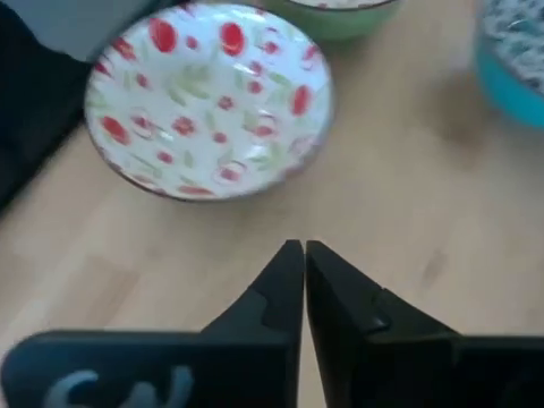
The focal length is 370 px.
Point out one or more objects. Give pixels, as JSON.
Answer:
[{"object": "red-speckled bowl", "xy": [212, 95]}]

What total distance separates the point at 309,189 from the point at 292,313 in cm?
16.1

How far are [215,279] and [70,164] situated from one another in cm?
11.6

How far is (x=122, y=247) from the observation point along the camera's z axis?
8.01 inches

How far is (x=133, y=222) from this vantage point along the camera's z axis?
0.21m

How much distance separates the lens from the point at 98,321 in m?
0.19

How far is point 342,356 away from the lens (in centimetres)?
7.0

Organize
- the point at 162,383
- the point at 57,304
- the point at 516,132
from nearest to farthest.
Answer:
the point at 162,383
the point at 57,304
the point at 516,132

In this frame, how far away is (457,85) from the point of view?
0.852 feet

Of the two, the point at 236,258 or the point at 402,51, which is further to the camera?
the point at 402,51

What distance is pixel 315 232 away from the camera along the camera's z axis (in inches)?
8.33

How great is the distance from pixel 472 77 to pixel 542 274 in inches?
5.52

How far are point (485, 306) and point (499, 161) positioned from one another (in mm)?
94

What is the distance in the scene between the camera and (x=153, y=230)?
0.683 feet

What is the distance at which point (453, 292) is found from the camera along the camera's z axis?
0.654 feet

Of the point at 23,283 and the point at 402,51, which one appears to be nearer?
the point at 23,283

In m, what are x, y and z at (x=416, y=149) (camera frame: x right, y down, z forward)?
(0.091, -0.035, 0.237)

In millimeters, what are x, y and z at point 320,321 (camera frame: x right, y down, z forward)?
(11, 27, 84)
